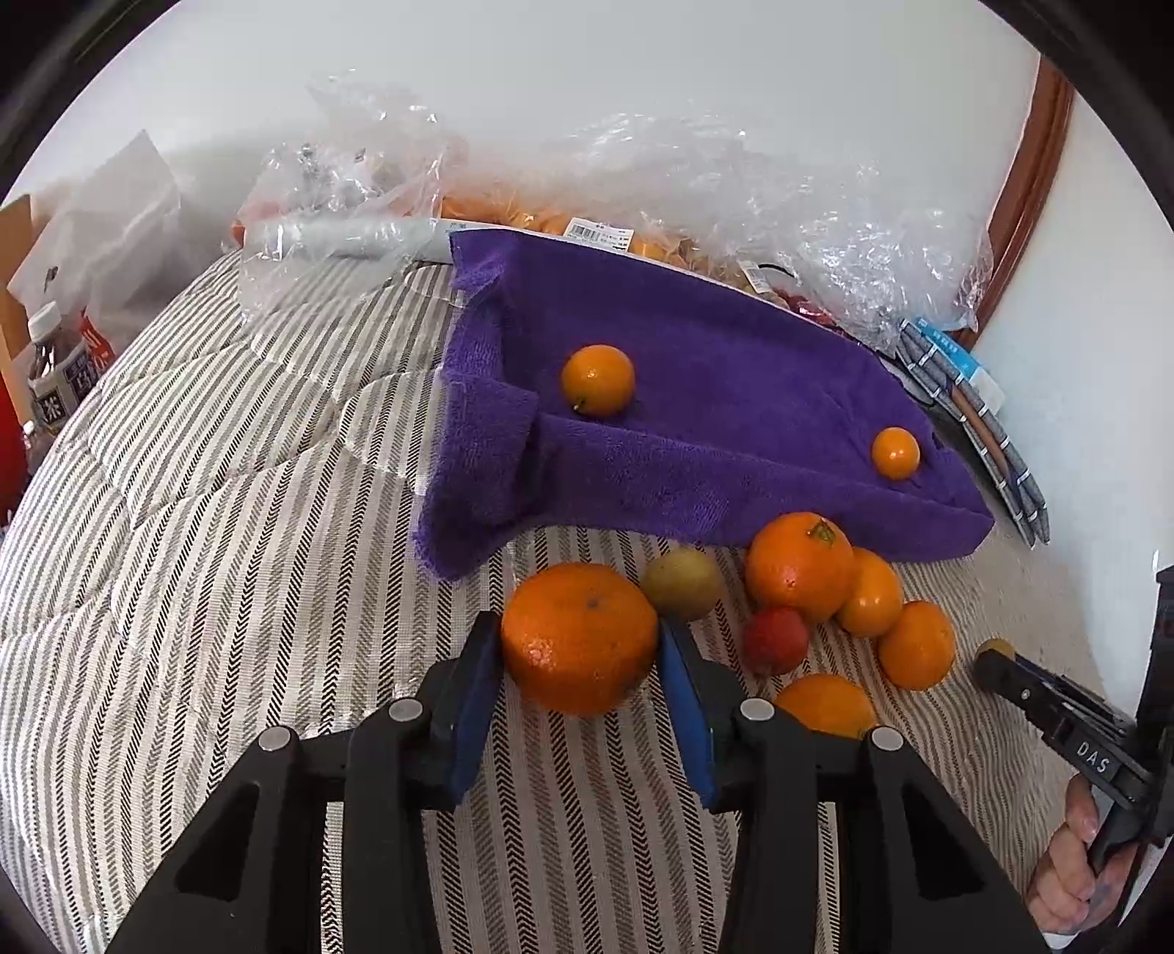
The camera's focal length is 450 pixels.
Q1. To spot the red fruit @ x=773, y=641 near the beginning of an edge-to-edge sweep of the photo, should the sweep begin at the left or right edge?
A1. right

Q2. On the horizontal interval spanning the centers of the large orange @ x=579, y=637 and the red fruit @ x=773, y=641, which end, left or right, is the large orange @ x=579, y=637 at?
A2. left

